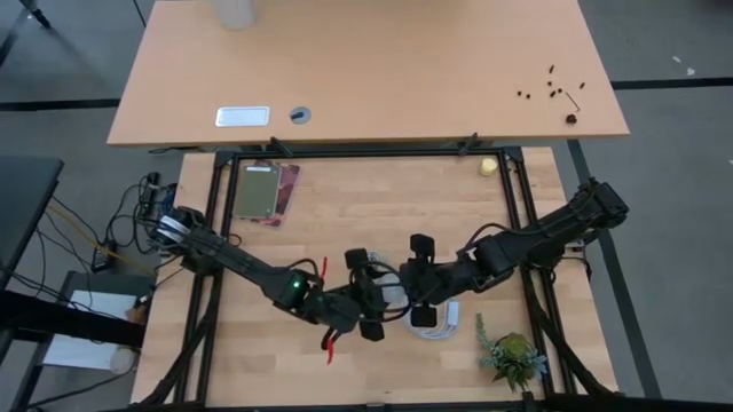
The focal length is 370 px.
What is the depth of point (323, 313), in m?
0.612
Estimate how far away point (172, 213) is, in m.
0.674
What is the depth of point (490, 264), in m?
0.626
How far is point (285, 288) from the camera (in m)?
0.657
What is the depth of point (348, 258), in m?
0.754
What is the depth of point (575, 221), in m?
0.626
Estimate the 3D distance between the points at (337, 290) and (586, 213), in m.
0.470
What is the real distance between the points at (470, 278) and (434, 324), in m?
0.149
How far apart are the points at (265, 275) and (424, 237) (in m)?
0.327
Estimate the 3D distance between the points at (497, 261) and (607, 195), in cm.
25.9
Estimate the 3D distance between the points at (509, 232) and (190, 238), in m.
0.554
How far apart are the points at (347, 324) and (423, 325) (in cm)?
16.8
